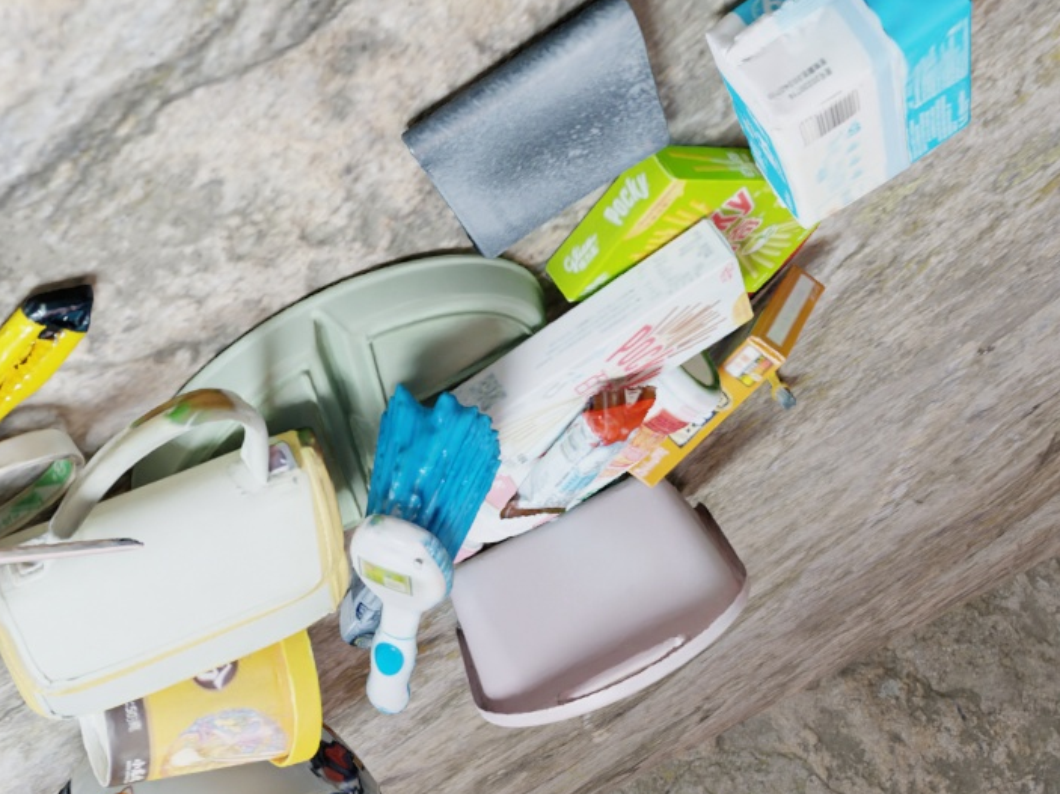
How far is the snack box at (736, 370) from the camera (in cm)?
83.2
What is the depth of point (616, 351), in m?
0.677
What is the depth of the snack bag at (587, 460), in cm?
71.7
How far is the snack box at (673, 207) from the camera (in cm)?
68.9
